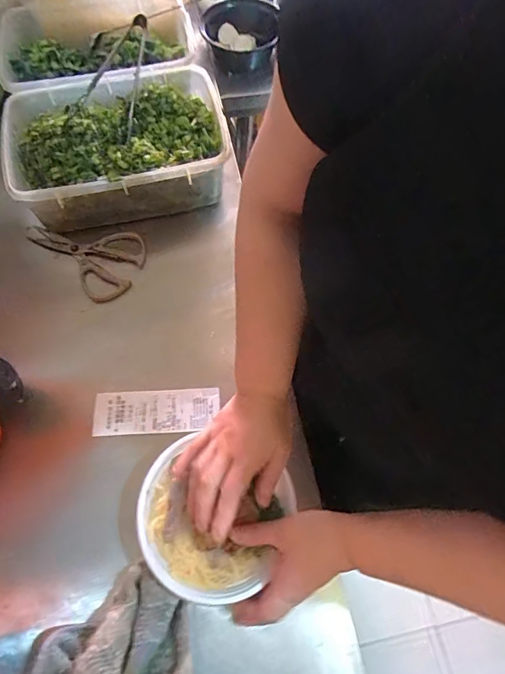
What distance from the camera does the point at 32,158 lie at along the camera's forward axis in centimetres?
57.2

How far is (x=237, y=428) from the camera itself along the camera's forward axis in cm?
44.8

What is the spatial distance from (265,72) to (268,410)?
723mm

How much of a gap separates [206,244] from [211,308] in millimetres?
116

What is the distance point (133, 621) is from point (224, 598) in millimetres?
91

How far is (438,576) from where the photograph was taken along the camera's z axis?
354mm

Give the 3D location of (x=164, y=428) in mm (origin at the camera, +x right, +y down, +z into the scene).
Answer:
(-109, 112, 533)

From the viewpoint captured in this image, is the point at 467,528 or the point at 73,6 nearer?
the point at 467,528

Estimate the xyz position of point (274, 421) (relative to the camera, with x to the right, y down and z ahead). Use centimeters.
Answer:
(2.2, 8.8, 45.2)

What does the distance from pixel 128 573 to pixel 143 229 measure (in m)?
0.452

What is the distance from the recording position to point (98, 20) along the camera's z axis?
2.547ft

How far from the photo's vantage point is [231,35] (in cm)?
85.8

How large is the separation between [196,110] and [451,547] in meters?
0.623

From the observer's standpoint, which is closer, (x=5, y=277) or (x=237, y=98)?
(x=5, y=277)

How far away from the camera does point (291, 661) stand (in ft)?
1.614

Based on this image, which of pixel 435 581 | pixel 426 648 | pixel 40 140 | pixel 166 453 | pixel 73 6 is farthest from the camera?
pixel 426 648

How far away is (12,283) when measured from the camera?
633 millimetres

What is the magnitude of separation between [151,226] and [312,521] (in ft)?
1.517

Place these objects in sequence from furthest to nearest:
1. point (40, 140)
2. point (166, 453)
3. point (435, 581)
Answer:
point (40, 140)
point (166, 453)
point (435, 581)

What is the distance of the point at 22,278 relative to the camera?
0.632m

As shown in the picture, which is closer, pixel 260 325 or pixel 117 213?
pixel 260 325

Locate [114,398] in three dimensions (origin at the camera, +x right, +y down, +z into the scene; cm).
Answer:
(-17.5, 7.7, 54.1)

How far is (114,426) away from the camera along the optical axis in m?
0.530
